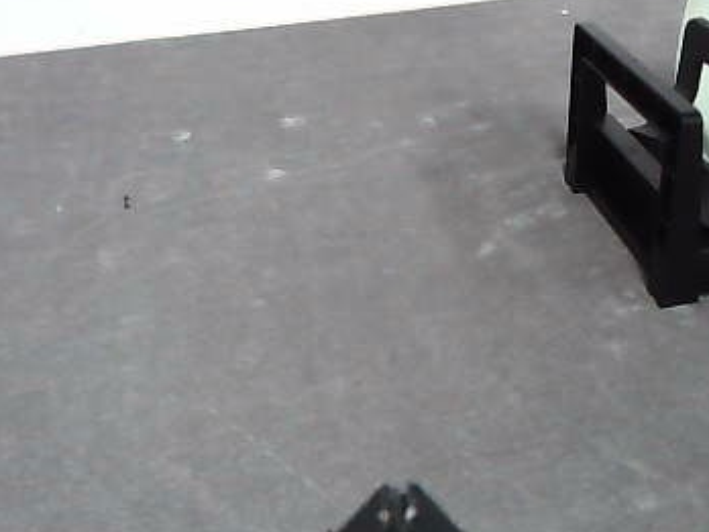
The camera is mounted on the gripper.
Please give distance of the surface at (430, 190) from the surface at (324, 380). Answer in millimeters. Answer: 150 millimeters
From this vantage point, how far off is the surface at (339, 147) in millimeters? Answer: 502 millimeters
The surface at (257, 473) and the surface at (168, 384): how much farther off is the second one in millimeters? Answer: 45 millimeters
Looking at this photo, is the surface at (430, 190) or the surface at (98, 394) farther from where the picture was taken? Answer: the surface at (430, 190)
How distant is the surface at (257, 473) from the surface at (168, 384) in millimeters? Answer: 62 millimeters
